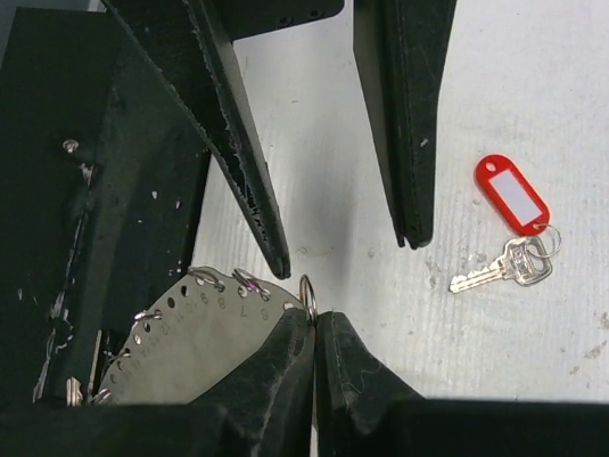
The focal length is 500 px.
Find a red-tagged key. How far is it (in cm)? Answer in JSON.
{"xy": [500, 178], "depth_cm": 26.2}
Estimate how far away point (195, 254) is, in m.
0.27
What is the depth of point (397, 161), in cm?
12.3
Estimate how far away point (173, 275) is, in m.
0.27
